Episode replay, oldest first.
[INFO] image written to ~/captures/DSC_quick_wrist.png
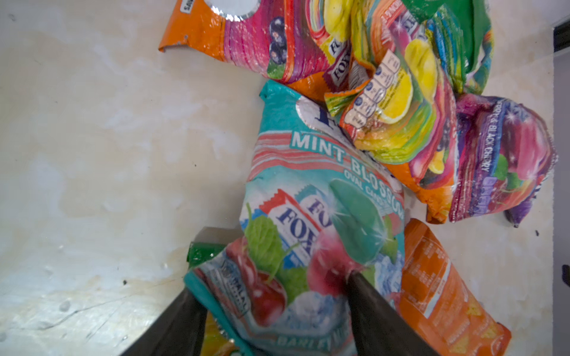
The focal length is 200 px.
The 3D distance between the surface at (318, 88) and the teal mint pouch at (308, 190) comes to 8 cm.
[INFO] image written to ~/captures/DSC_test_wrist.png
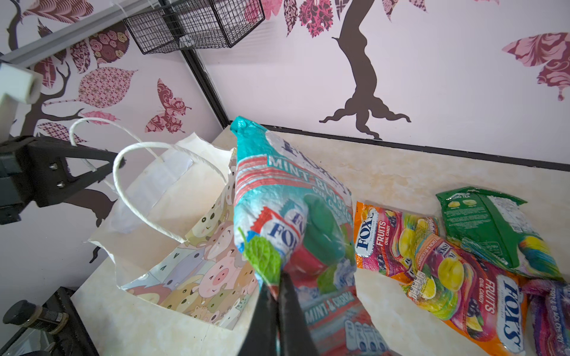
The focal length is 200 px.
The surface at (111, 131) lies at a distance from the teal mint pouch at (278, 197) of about 72 cm.
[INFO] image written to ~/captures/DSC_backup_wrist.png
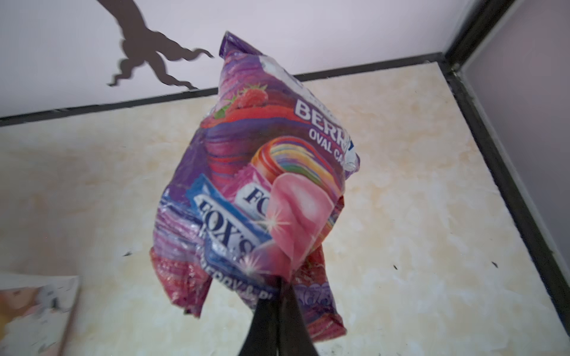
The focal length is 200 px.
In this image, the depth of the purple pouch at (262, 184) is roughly 7 cm.
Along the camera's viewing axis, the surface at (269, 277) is 7 cm out.
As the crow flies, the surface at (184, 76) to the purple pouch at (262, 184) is 46 cm.
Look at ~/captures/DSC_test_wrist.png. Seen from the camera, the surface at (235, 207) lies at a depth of 10 cm.
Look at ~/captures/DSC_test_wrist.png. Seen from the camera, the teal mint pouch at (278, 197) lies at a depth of 10 cm.
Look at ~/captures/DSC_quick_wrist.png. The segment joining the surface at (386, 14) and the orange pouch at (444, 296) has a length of 19 cm.
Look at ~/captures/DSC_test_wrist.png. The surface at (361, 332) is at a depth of 10 cm.
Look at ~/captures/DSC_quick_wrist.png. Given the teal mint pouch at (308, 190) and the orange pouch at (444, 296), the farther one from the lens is the orange pouch.
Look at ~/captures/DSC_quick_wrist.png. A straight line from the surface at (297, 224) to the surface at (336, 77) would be 10 cm long.
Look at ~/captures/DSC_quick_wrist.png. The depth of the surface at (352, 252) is 9 cm.
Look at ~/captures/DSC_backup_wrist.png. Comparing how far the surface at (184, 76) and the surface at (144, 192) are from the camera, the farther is the surface at (184, 76).
